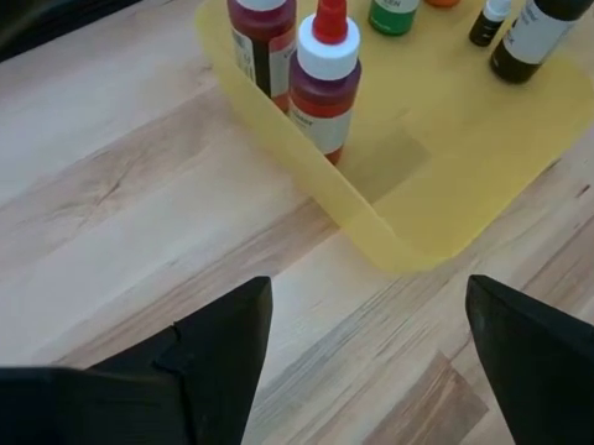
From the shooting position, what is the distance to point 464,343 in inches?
8.64

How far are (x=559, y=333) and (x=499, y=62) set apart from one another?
0.274 m

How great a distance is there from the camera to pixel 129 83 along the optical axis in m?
0.278

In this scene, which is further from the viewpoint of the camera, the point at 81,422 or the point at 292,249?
the point at 292,249

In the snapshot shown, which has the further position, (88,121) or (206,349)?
(88,121)

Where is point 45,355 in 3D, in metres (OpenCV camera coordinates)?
(-0.127, 0.068, 0.215)

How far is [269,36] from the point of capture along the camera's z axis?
0.197m

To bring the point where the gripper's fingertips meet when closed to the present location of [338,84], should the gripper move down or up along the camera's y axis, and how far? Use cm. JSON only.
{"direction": "up", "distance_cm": 8.2}

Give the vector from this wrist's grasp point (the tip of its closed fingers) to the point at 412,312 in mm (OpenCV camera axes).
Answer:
(46, 32, 118)

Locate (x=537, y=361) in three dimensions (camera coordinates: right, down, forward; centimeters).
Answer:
(4.5, 2.6, 7.1)

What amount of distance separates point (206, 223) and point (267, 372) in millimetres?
92

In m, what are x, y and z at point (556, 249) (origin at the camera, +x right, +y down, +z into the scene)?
(0.167, 0.017, 0.241)

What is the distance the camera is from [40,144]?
0.260 meters

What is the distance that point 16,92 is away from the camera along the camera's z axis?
0.273 m

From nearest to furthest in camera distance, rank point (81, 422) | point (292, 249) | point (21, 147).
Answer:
point (81, 422) < point (292, 249) < point (21, 147)

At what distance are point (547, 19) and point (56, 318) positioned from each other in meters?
0.337

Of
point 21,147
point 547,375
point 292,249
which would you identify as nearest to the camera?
point 547,375

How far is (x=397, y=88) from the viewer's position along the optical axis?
0.282 m

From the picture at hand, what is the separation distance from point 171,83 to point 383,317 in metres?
0.206

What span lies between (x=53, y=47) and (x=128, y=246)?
6.19 inches

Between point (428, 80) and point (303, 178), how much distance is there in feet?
0.423

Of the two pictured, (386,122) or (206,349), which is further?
(386,122)

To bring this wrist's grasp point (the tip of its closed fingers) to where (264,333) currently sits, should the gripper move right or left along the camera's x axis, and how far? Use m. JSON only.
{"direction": "left", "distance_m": 0.029}

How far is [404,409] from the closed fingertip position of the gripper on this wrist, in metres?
0.132

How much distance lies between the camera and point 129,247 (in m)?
0.236

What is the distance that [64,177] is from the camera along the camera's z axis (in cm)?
25.1

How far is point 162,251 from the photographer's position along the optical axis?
0.236 m
